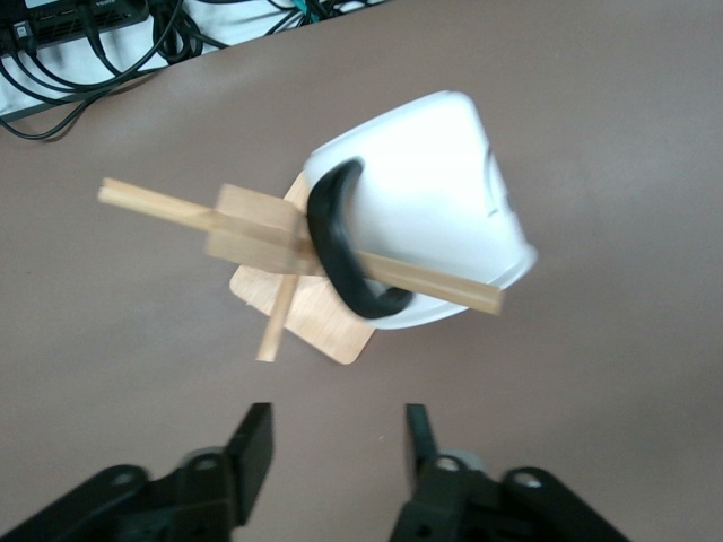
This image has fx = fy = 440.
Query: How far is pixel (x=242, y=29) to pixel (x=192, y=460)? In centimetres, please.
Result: 50.5 centimetres
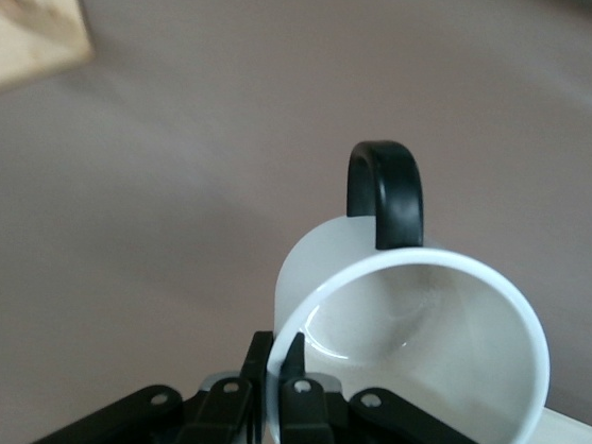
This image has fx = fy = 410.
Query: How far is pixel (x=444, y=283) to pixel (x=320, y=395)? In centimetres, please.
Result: 10.4 centimetres
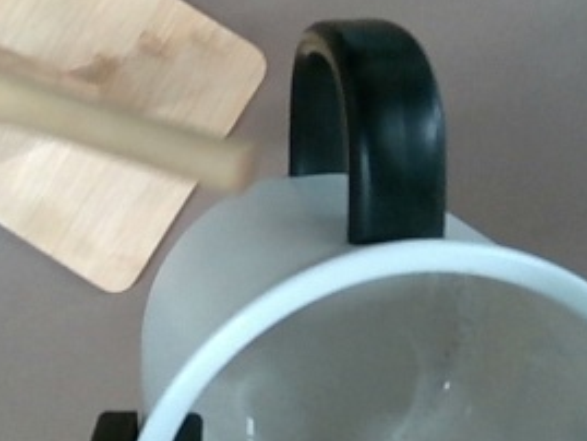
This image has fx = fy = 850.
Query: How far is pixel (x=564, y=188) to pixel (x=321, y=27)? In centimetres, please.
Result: 37.6 centimetres
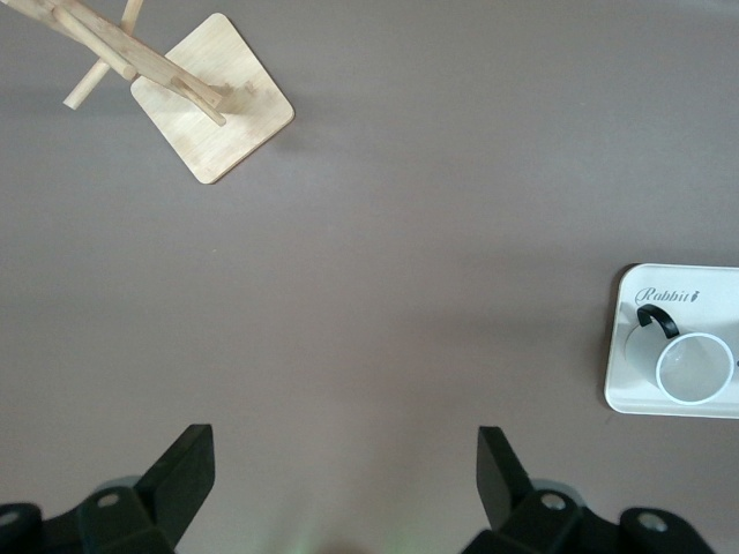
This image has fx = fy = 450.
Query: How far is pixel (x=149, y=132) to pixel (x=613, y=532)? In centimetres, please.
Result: 66.9 centimetres
